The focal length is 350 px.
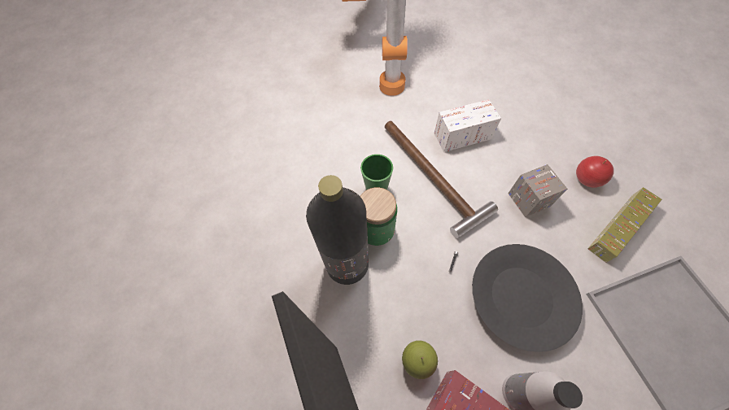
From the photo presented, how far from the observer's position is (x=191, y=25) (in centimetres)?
107.9

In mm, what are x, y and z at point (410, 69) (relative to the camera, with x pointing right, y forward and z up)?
(128, 964, 378)

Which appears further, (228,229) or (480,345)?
(228,229)

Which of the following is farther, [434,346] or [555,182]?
[555,182]

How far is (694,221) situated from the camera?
0.731 meters

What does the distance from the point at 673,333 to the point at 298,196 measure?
0.771 m

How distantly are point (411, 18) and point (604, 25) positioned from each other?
576 mm

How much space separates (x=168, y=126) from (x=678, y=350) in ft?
3.915

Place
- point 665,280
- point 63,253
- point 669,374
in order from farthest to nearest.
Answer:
point 63,253 > point 665,280 > point 669,374

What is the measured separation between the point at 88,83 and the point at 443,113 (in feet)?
3.228

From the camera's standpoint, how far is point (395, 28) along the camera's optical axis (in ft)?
2.510

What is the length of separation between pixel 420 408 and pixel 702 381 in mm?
486

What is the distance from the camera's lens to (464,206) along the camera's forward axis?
2.406 ft

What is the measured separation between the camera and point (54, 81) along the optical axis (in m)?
0.977

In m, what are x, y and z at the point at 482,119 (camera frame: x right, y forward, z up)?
(0.265, 0.778, 0.193)

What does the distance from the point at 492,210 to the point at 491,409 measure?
372 mm

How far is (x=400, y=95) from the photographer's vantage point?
36.21 inches

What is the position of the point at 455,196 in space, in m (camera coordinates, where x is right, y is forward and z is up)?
(0.196, 0.745, 0.018)

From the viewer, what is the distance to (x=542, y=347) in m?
0.604

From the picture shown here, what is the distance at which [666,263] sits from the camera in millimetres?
679

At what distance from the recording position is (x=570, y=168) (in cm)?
80.0

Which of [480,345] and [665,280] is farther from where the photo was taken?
[665,280]

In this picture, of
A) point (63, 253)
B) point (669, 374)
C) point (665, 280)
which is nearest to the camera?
point (669, 374)
